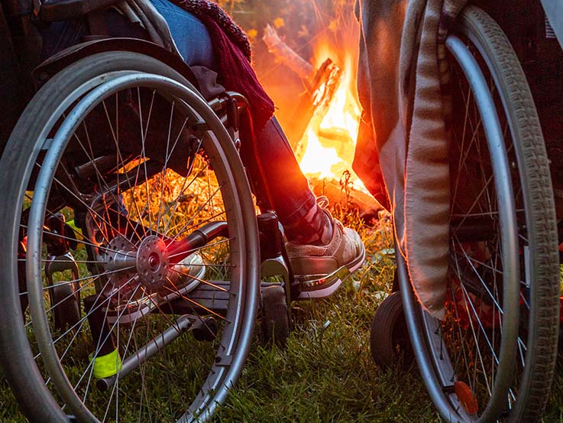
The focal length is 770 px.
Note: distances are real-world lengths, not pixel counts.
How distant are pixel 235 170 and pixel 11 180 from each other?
0.66 m

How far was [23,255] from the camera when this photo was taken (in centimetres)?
168

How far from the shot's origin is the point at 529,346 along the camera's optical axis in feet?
3.86

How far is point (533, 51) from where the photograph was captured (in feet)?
4.57

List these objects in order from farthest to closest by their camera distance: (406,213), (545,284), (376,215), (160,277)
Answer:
1. (376,215)
2. (160,277)
3. (406,213)
4. (545,284)

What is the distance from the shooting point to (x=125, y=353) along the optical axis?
1.68 meters

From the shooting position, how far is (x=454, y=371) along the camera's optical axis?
1696mm

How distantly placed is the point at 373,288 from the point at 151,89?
122 centimetres

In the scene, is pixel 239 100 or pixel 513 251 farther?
pixel 239 100

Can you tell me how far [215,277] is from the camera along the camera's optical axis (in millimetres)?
2626

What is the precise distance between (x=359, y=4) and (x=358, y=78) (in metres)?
0.15

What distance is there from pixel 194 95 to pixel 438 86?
1.70ft

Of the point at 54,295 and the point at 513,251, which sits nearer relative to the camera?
the point at 513,251

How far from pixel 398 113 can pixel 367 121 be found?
0.17m

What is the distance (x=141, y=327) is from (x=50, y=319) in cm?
31

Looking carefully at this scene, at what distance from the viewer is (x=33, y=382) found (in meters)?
1.24

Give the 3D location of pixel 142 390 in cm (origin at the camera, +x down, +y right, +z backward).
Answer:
(39, -31, -169)

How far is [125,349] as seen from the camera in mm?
1650

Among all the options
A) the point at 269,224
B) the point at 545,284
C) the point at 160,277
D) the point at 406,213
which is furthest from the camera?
the point at 269,224

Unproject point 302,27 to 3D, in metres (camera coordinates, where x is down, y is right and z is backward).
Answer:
(-1.43, 0.16, -5.98)

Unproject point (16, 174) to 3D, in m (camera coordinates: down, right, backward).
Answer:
(-0.06, -0.43, -1.23)

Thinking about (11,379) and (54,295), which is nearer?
(11,379)

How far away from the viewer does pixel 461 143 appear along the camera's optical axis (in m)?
1.53
